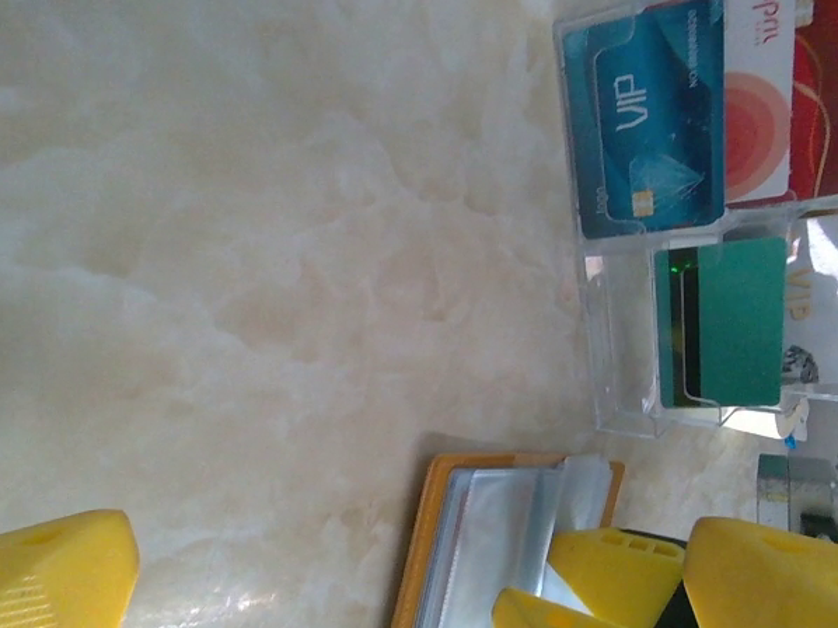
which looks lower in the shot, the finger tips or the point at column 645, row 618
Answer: In the shot, the point at column 645, row 618 appears lower than the finger tips.
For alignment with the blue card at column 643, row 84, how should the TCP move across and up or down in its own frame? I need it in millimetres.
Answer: Shift 95 mm right and 68 mm up.
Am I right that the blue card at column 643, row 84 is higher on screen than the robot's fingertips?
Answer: Yes.
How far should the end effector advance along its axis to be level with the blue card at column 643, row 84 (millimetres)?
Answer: That'd be 178 mm.
